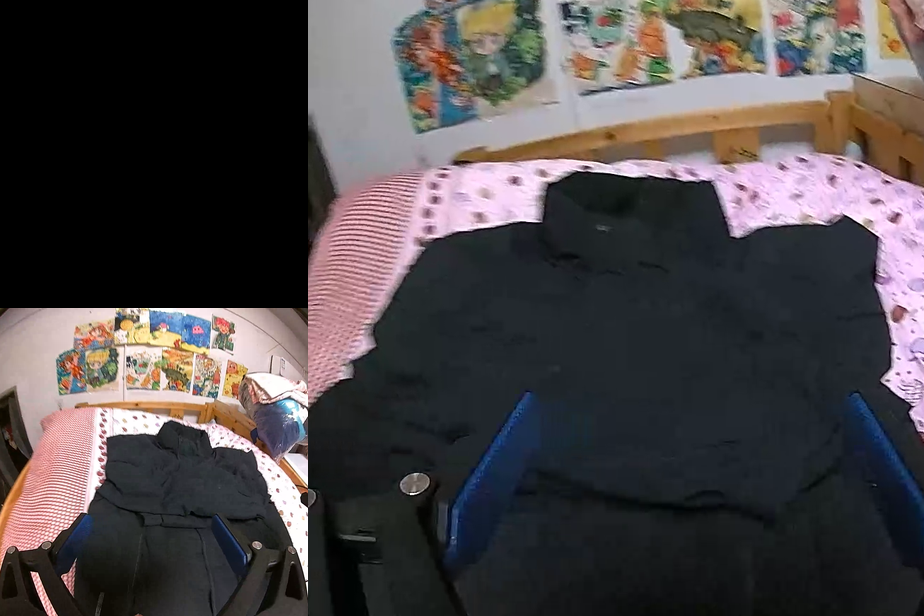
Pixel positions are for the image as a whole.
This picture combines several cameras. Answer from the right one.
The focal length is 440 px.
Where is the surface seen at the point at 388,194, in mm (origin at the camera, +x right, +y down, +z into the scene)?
(-366, -168, 606)

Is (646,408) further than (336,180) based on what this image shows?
No

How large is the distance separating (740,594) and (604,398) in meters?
0.165

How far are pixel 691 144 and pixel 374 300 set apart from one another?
893 millimetres

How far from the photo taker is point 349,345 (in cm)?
45.3

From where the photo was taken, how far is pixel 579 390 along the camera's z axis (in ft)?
1.061

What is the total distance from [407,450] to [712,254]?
37.0cm

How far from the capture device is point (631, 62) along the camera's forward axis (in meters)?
1.026

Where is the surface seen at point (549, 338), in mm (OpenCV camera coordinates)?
(-62, 28, 399)

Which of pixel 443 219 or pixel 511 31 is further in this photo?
pixel 511 31

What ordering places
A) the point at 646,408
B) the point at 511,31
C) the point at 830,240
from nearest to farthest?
the point at 646,408, the point at 830,240, the point at 511,31

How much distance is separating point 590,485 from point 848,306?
0.756ft

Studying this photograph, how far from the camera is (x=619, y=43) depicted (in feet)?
3.273

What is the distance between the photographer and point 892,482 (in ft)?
0.241

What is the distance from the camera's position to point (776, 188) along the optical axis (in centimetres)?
55.7

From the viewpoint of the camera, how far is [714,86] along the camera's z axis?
1.032 meters

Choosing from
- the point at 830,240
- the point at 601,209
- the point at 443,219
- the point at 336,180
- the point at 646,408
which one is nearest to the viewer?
the point at 646,408

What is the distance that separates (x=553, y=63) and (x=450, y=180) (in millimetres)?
637

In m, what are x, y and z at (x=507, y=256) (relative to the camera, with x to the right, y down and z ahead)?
(-0.131, -0.059, 0.507)

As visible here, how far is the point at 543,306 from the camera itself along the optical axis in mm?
455

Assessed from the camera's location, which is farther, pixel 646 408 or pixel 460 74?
pixel 460 74

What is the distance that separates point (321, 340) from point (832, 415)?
0.549 meters

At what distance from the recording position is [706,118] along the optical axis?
103.5cm
